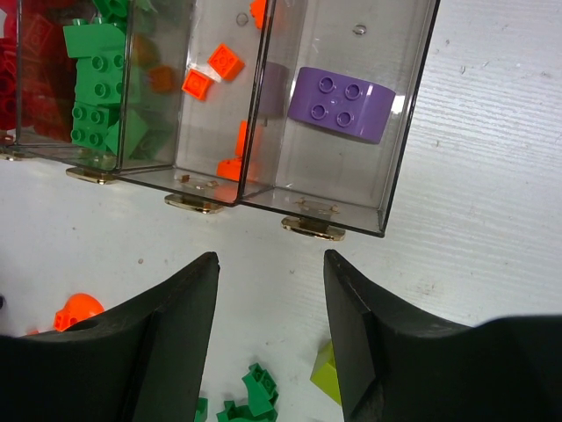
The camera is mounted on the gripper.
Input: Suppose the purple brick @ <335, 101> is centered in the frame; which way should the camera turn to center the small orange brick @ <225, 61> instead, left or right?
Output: Left
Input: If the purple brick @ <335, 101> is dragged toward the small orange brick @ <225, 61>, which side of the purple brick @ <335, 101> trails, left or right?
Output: Right
